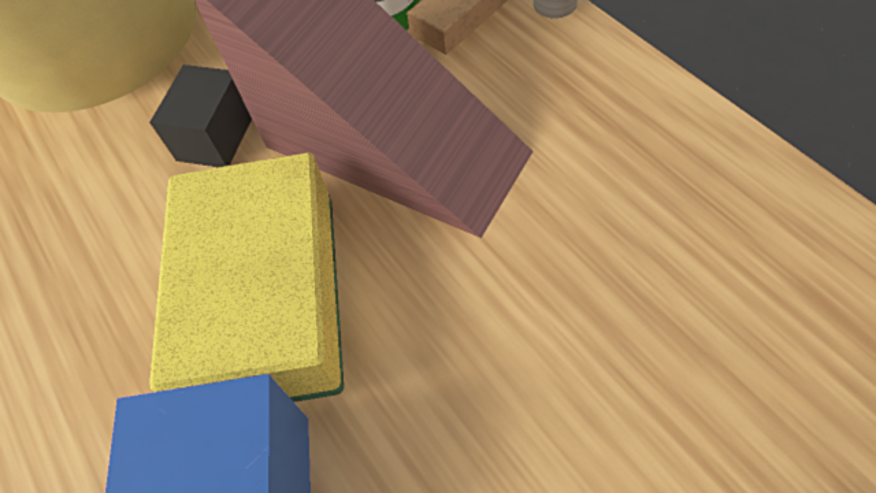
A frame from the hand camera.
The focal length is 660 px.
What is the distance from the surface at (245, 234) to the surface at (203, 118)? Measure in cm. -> 8.1
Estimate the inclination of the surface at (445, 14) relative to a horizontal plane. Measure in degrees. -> 0
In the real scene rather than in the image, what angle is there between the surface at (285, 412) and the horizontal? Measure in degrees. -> 90
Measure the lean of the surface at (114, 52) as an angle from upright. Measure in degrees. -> 12
